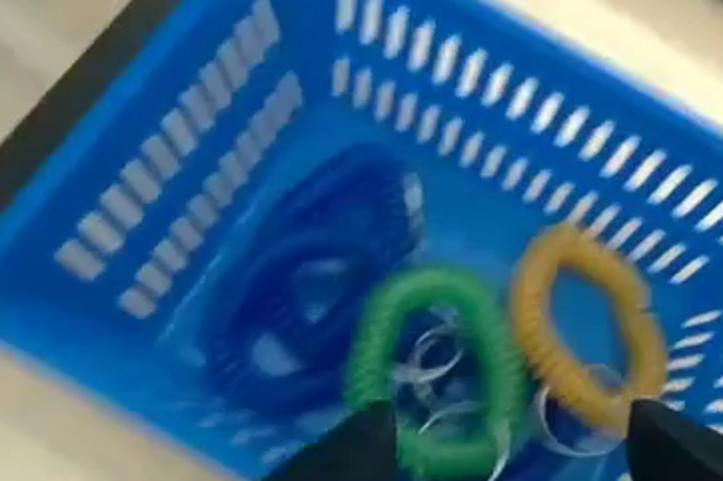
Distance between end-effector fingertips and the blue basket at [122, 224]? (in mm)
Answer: The blue basket at [122, 224] is 97 millimeters away.
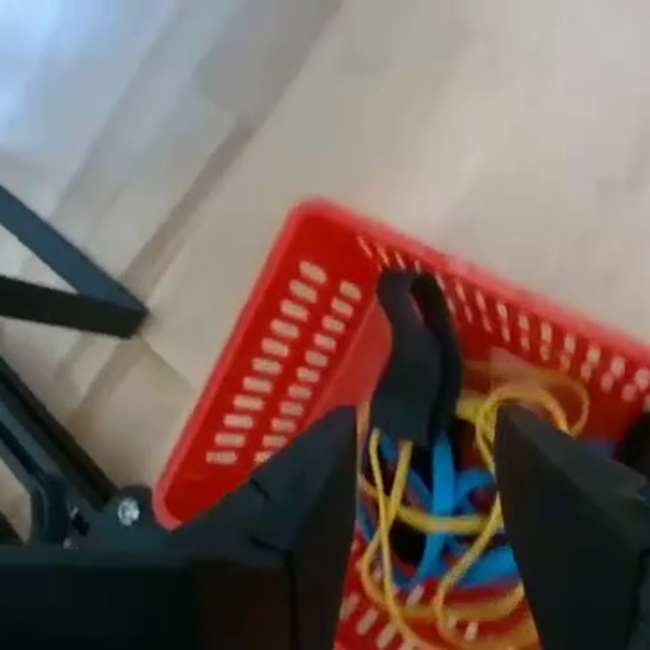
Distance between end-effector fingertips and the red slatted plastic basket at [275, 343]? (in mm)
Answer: The red slatted plastic basket at [275, 343] is 98 millimeters away.
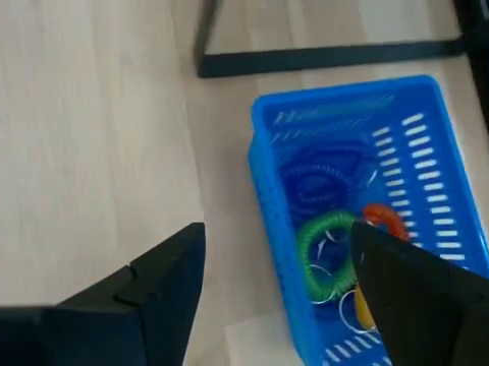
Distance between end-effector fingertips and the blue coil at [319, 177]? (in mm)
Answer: The blue coil at [319, 177] is 99 millimeters away.
